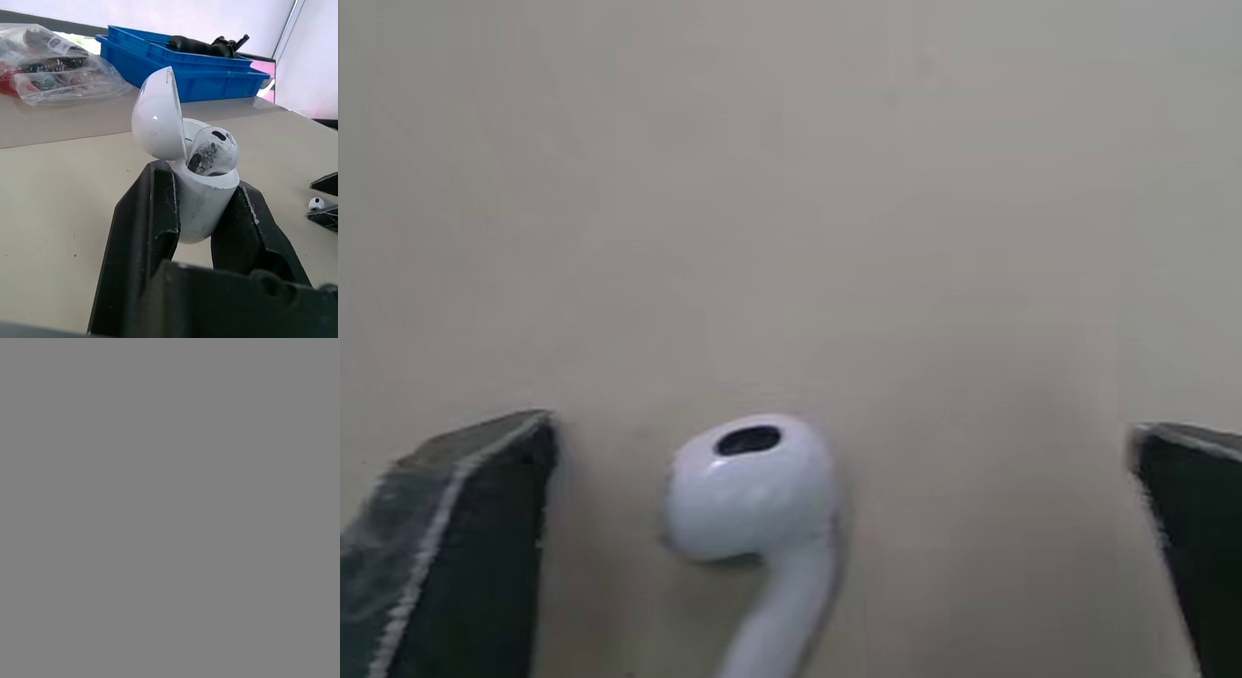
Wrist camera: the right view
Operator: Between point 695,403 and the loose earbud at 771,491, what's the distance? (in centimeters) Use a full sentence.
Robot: The actual distance between point 695,403 and the loose earbud at 771,491 is close to 2 cm.
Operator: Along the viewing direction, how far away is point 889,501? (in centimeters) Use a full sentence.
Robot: In camera coordinates, point 889,501 has a depth of 12 cm.
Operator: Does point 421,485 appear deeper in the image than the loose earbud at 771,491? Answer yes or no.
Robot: no
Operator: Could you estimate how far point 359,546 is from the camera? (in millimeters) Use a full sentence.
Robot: Point 359,546 has a depth from the camera of 69 mm.
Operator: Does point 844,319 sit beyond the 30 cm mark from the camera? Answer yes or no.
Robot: no
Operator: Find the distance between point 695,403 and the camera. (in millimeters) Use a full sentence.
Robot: In camera coordinates, point 695,403 has a depth of 123 mm.
